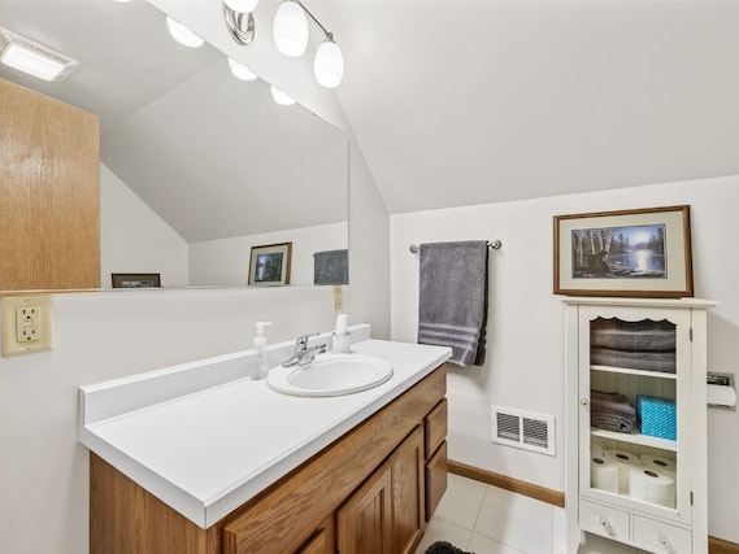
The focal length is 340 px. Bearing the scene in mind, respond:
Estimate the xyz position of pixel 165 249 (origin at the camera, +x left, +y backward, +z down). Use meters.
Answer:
(0.60, -0.98, -0.08)

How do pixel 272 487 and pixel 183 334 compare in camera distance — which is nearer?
pixel 272 487

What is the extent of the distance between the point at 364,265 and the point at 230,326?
33.3 inches

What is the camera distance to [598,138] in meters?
1.40

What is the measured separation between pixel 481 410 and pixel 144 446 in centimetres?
163

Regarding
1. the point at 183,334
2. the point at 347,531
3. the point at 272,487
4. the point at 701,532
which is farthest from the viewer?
the point at 701,532

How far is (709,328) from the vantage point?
1.38 metres

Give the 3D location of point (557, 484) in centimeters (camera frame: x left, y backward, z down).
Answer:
(-92, -168, 102)

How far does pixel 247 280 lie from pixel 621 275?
61.2 inches

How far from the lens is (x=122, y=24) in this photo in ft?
2.93

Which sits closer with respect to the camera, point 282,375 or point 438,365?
point 282,375

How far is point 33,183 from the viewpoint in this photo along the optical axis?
717 millimetres

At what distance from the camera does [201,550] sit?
21.6 inches

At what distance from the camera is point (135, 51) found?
93 cm

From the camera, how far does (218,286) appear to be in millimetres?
1112

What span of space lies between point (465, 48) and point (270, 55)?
2.45 feet

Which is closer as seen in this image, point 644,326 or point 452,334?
point 644,326

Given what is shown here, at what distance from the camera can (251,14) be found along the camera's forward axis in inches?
45.3

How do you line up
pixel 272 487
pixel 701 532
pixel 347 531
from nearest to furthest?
1. pixel 272 487
2. pixel 347 531
3. pixel 701 532

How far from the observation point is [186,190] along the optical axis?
105 centimetres

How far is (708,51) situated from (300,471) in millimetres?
1703

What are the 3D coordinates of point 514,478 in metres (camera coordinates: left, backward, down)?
(-0.75, -1.78, 1.04)

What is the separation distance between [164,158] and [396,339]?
1519 mm
